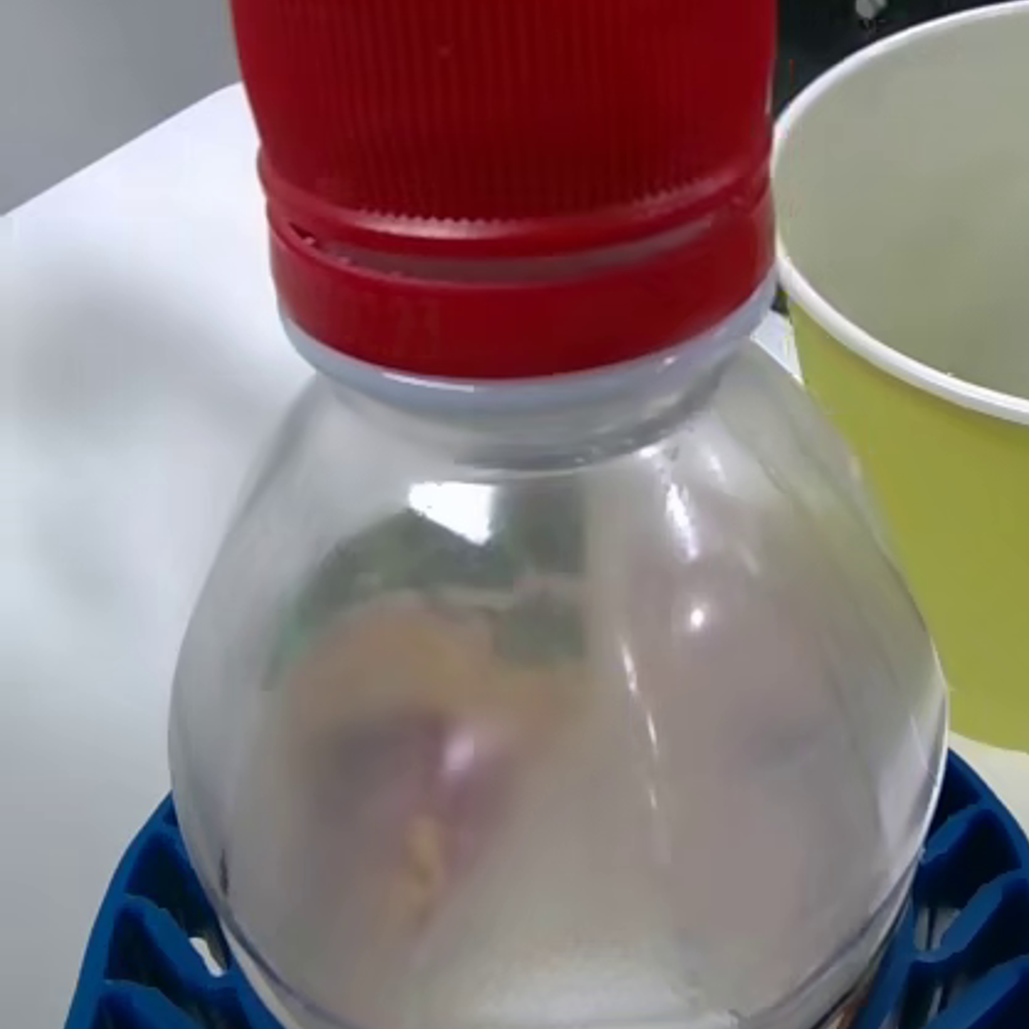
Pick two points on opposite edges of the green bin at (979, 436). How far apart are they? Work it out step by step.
Actual span ≈ 28.3 cm
Edge pixels: (979, 11), (979, 739)
Span in pixels = 739 − 11 = 728 px
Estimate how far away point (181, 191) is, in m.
0.854
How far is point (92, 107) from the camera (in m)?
1.682
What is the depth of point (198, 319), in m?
0.717
